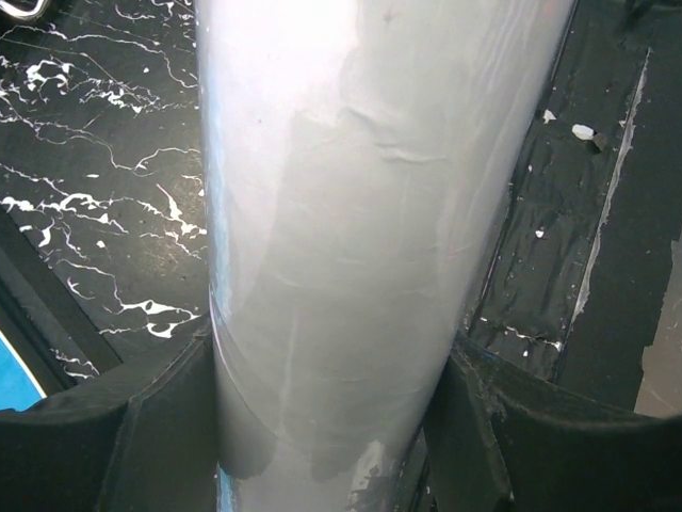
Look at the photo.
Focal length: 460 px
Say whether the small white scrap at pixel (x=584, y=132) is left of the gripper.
No.
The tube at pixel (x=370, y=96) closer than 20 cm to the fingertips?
Yes.
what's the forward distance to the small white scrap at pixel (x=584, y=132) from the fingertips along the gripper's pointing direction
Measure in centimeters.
~22.6 cm.
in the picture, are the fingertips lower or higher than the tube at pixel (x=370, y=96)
Lower.
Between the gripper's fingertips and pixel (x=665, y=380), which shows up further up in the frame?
The gripper's fingertips.
